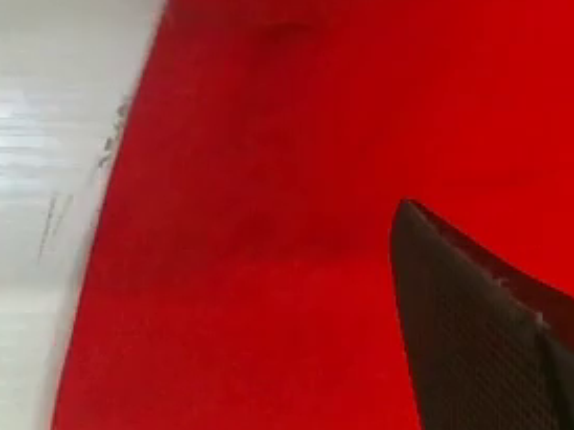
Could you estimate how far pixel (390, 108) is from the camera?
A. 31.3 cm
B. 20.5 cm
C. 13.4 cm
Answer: B.
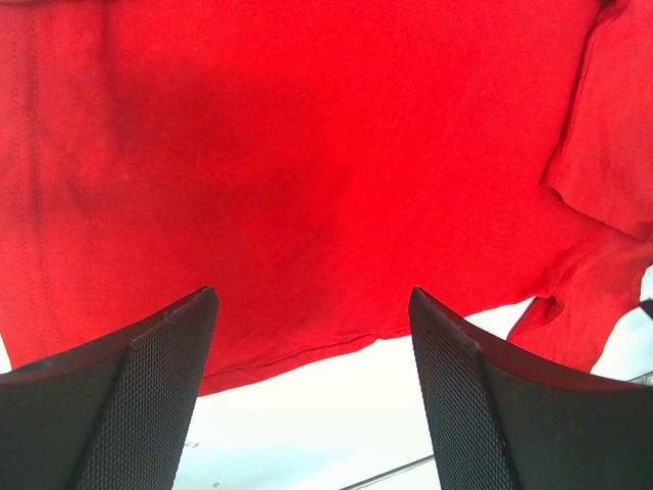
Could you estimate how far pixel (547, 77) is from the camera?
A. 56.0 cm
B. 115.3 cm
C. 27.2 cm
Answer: C.
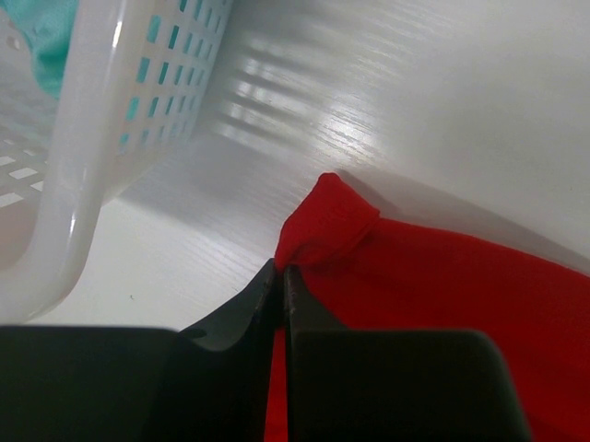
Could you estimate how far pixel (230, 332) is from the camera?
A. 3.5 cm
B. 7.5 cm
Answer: B.
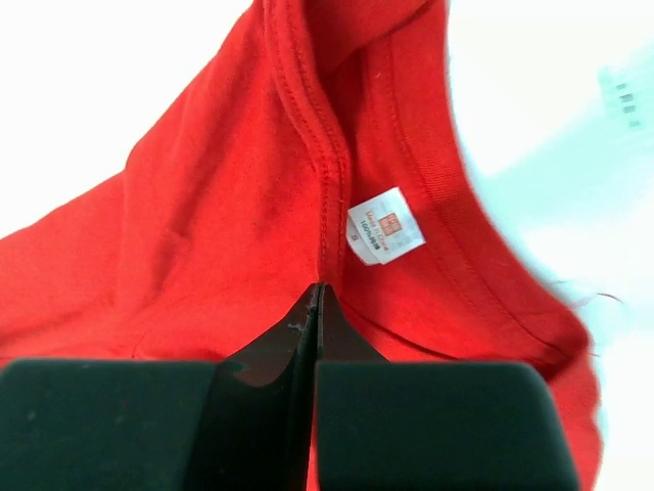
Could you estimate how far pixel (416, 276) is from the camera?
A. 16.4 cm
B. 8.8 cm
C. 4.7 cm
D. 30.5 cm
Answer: A.
